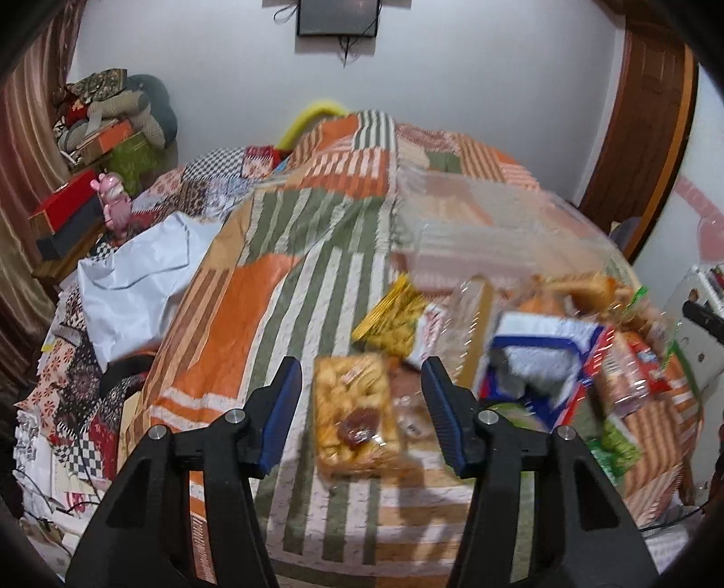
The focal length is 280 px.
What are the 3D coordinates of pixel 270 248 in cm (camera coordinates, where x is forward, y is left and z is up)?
(30.7, 10.7, 5.0)

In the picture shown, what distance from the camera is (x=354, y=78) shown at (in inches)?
45.41

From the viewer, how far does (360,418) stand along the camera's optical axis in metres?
0.139

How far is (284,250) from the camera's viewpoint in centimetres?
30.4

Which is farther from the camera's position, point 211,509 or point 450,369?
point 450,369

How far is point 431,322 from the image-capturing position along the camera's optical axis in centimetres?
20.4

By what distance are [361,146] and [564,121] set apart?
1869mm

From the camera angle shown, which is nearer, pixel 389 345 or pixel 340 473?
pixel 340 473

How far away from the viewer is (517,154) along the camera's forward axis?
1556mm

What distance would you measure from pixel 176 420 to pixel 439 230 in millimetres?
371

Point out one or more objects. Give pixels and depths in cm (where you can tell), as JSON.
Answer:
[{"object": "bin", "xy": [475, 226]}, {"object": "yellow packet", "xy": [394, 312], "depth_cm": 20.2}]

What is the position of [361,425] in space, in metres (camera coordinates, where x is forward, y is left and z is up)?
(0.136, 0.001, -0.071)

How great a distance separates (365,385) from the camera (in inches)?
6.19

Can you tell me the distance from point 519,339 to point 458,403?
10.6 cm

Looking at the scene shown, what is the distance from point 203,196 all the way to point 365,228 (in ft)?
2.370

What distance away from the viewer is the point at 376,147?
1.839 feet

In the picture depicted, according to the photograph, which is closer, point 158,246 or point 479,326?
point 479,326

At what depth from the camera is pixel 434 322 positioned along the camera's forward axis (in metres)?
0.201
